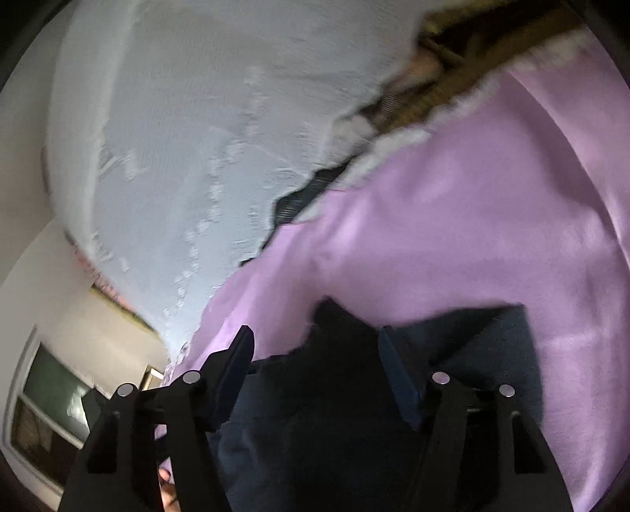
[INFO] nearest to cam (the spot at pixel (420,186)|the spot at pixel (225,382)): The spot at pixel (225,382).
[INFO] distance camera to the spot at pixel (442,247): 14 cm.
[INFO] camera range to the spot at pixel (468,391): 6 cm.
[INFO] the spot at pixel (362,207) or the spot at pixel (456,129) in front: The spot at pixel (456,129).
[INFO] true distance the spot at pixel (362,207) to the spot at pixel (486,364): 17 cm.
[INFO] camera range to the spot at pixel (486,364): 8 cm.
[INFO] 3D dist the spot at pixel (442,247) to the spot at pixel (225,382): 14 cm.
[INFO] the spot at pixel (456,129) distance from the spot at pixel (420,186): 6 cm.
